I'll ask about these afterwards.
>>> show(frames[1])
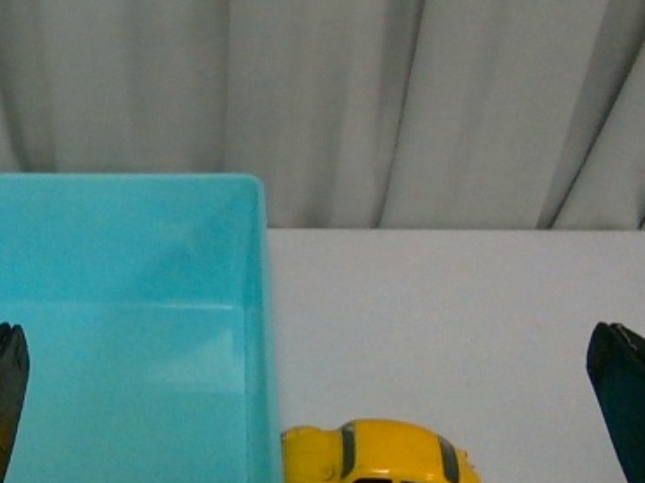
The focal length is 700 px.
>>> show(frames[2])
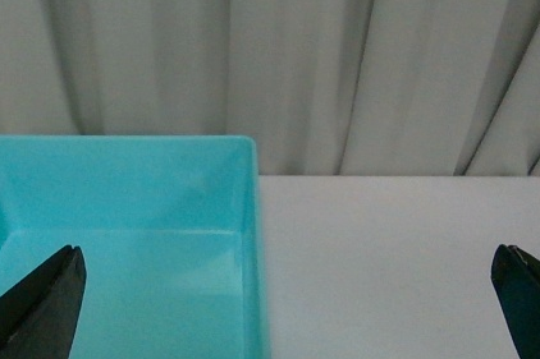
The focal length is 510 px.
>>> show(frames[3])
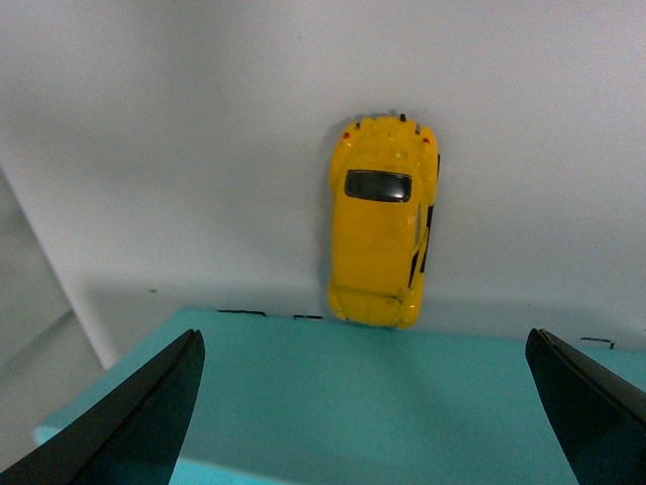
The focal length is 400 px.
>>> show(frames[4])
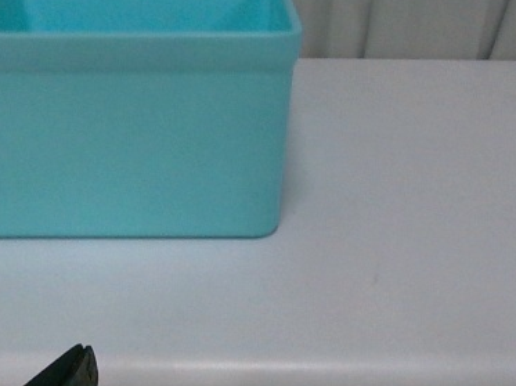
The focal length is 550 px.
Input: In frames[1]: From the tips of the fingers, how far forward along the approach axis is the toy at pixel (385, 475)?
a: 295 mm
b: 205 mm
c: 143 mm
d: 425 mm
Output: c
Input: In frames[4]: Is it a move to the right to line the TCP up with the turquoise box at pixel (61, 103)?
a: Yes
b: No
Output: b
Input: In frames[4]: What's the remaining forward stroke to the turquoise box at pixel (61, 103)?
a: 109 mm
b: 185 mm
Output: b
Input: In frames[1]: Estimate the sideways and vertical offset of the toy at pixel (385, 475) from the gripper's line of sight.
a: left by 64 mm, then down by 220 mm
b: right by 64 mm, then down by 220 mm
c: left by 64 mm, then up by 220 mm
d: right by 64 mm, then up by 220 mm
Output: b
